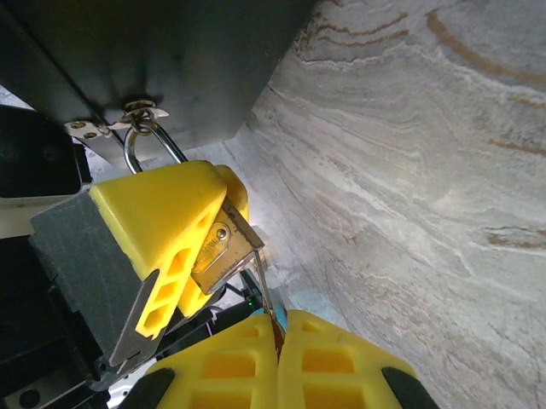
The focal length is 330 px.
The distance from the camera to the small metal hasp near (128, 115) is 12.8 cm.
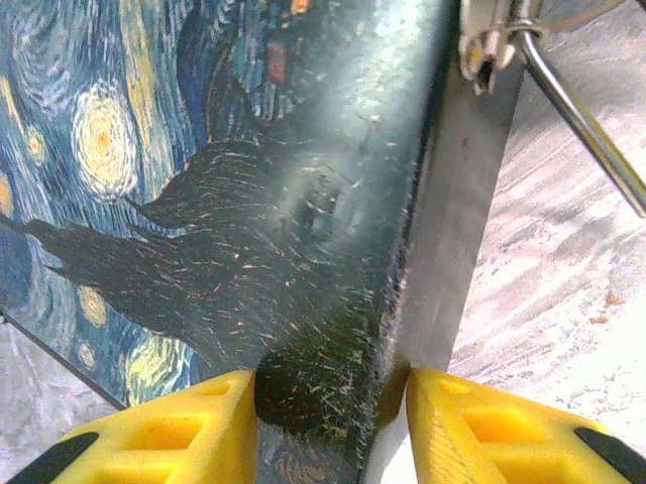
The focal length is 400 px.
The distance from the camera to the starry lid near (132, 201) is 10.9 cm.
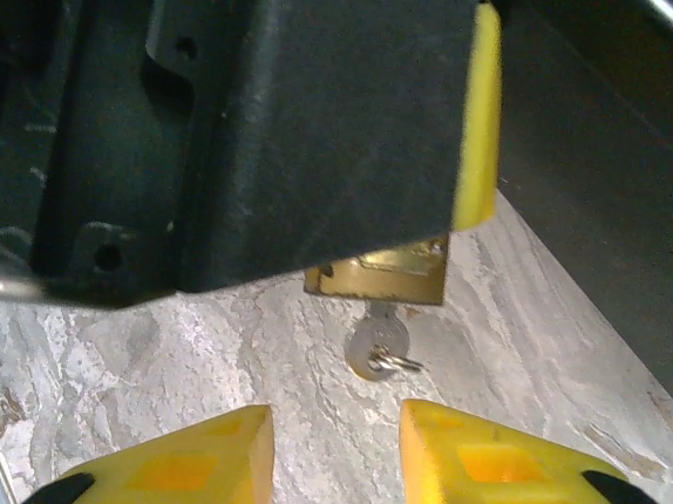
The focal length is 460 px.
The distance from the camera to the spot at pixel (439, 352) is 16.0 cm.
